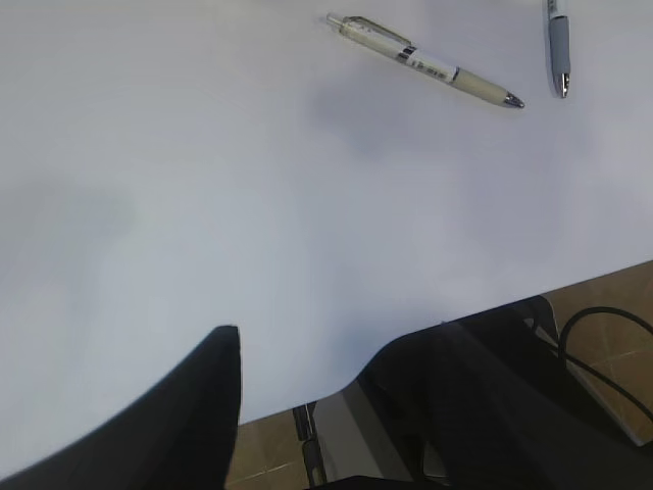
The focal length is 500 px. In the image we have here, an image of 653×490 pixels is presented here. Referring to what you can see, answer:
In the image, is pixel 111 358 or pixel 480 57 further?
pixel 480 57

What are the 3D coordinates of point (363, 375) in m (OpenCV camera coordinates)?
(0.025, 0.100, 0.343)

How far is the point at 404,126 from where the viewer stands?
347 millimetres

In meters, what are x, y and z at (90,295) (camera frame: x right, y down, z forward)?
(-0.151, 0.043, 0.322)

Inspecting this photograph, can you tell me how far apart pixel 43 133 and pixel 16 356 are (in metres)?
0.141

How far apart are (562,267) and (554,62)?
5.72 inches

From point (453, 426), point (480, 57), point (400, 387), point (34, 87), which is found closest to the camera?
point (453, 426)

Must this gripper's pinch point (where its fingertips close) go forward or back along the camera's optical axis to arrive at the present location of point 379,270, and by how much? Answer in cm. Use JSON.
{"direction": "forward", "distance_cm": 22.4}

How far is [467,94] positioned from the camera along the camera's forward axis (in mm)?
352

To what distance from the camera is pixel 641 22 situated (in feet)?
1.212

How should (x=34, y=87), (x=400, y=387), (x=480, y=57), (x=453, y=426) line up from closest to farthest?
(x=453, y=426)
(x=34, y=87)
(x=480, y=57)
(x=400, y=387)

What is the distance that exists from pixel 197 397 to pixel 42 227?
0.925 ft

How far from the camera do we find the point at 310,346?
1.112 feet

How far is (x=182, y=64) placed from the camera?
1.077 ft

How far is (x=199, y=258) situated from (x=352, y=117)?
140 mm

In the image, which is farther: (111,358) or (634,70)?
(634,70)

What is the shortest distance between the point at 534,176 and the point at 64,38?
12.84 inches

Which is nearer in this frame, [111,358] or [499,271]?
[111,358]

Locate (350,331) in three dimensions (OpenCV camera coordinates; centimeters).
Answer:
(1.6, 7.0, 34.2)

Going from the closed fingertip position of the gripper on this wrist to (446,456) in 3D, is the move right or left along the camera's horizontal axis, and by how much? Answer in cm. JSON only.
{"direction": "right", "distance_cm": 2.3}

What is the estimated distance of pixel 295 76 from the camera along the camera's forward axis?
33.8 centimetres

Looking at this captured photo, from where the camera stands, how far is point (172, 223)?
1.075 feet

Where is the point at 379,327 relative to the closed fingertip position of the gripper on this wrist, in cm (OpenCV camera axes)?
(3.3, 3.6, 22.4)

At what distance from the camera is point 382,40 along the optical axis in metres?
0.337

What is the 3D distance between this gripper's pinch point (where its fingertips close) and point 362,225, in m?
0.226

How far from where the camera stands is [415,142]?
1.141 feet

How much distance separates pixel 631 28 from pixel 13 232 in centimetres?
44.6
